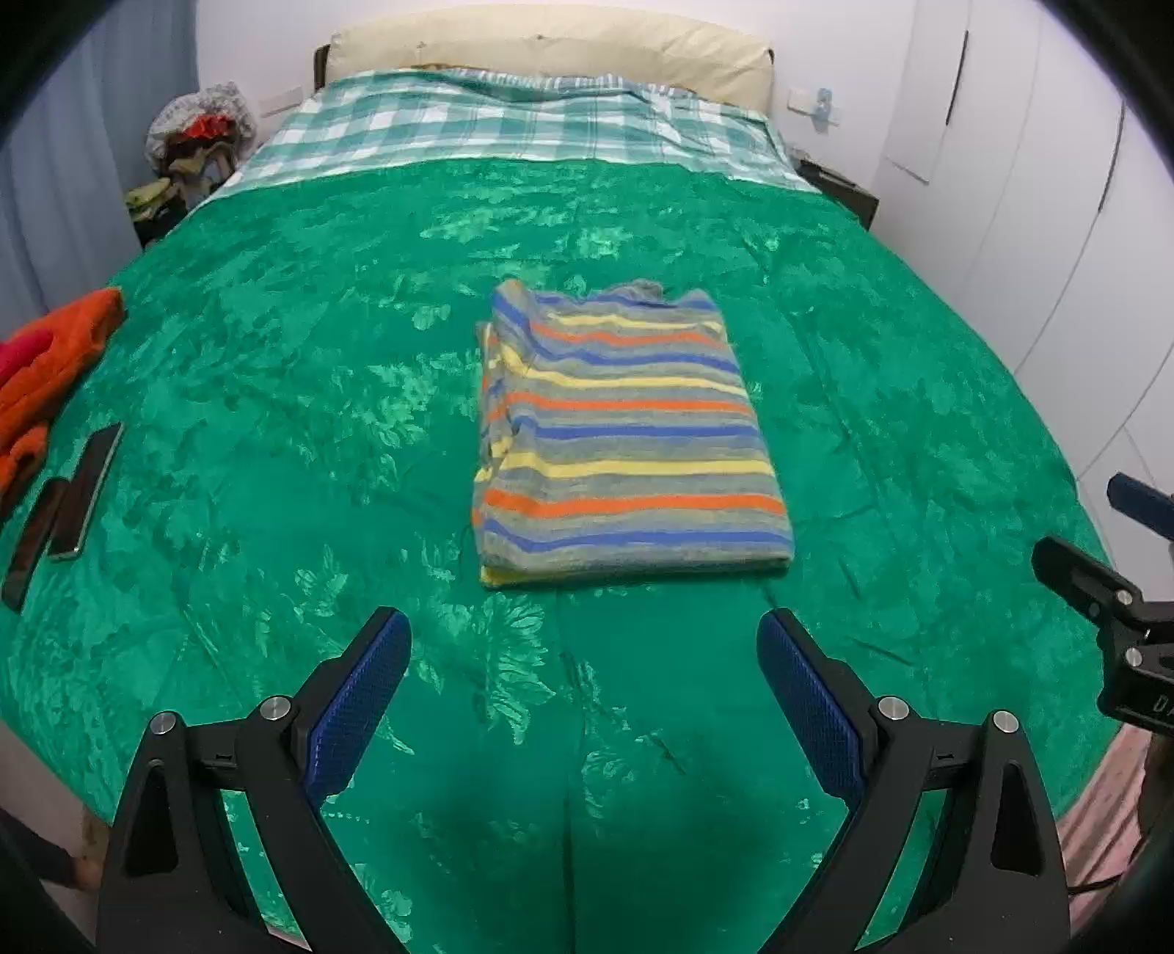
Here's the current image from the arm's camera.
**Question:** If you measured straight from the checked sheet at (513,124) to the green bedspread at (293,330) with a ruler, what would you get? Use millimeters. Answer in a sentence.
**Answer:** Measured point to point, the checked sheet at (513,124) and the green bedspread at (293,330) are 1032 mm apart.

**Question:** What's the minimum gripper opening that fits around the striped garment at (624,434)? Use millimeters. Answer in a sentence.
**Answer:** For the striped garment at (624,434), the width is 185 mm.

